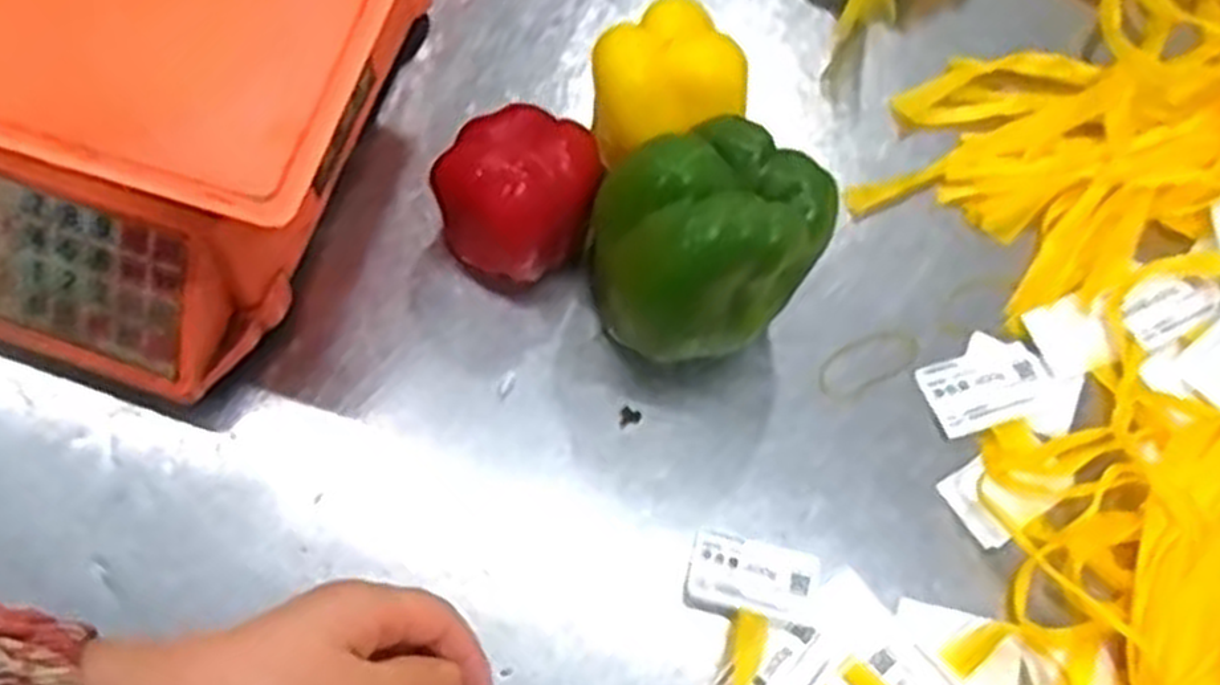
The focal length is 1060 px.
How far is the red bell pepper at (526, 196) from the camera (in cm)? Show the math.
Opposite edges: (515, 104), (515, 289)
Real size ≈ 9.3 cm
Size in the image = 289 - 104 = 185 px
Depth = focal length · real size / size in the image = 1060 · 9.3 / 185 = 53.3 cm
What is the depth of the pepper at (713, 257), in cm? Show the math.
Opposite edges: (589, 234), (834, 234)
Real size ≈ 11.6 cm
Size in the image = 834 - 589 = 245 px
Depth = focal length · real size / size in the image = 1060 · 11.6 / 245 = 50.2 cm
